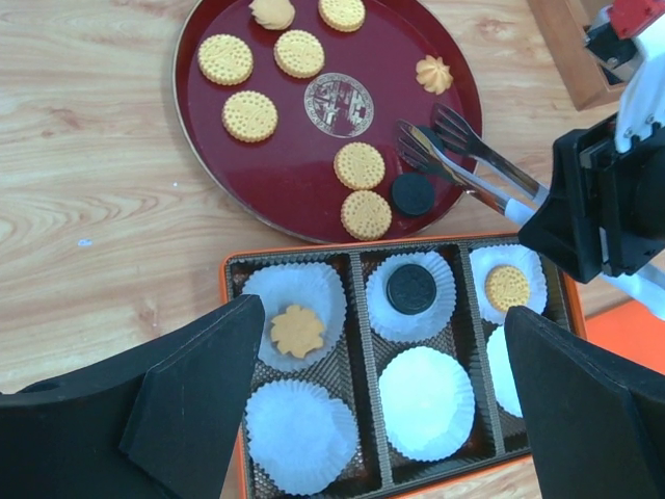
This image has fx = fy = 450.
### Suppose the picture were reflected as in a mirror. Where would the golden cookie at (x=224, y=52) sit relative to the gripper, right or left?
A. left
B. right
B. right

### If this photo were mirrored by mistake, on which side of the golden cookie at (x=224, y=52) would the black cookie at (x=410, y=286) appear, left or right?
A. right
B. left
B. left

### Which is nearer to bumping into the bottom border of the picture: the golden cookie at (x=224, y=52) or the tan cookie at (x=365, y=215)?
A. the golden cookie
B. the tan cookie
B. the tan cookie

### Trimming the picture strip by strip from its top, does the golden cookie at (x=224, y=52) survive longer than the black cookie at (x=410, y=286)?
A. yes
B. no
B. no

